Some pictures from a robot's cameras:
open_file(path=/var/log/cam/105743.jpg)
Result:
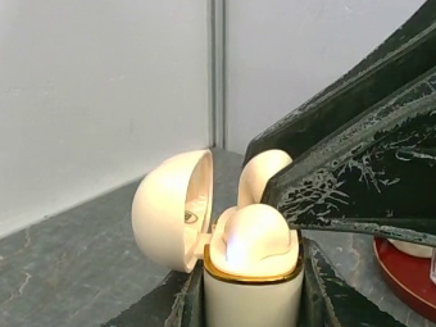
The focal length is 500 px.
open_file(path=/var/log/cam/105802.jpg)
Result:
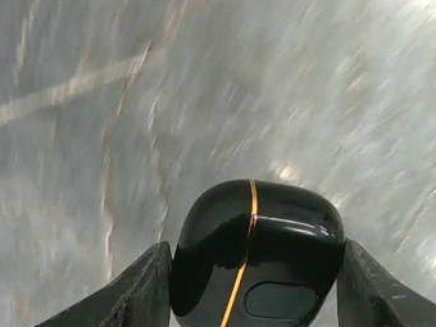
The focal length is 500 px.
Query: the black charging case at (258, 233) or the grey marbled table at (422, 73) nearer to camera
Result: the black charging case
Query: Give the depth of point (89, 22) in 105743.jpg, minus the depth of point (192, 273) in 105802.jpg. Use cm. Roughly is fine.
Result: 65 cm
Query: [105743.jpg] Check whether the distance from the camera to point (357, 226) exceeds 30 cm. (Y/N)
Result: N
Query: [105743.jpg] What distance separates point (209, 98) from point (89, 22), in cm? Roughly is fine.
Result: about 32 cm
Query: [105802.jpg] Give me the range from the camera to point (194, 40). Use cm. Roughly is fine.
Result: about 19 cm
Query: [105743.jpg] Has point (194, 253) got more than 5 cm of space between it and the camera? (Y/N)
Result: Y
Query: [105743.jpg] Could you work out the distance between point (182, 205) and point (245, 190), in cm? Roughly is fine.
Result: about 3 cm
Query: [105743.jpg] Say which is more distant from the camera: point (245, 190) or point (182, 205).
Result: point (245, 190)
